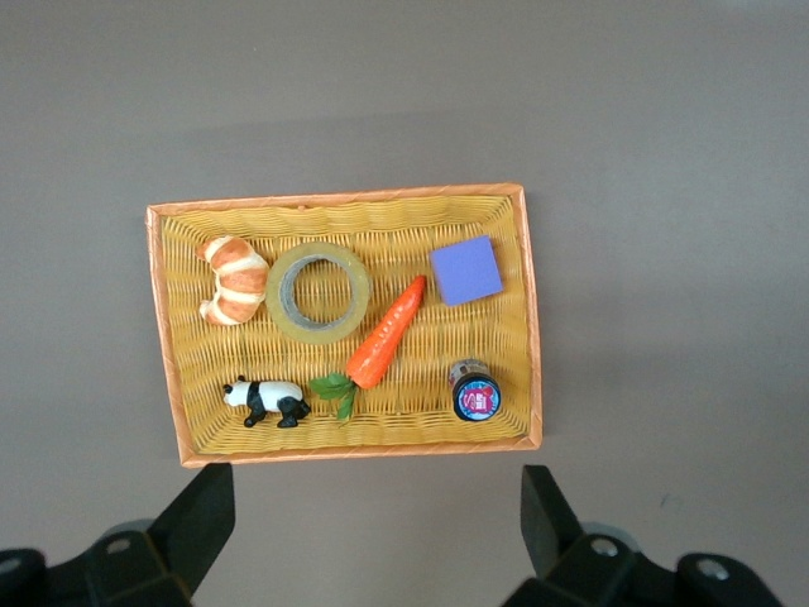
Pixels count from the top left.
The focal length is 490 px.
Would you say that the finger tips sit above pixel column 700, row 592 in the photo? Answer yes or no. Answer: Yes
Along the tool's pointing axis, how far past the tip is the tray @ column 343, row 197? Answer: 354 millimeters
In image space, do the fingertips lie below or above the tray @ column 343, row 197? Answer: Below
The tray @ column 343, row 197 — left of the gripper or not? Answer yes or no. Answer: Yes
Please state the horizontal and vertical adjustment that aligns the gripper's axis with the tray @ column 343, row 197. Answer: Left by 58 millimeters, up by 146 millimeters
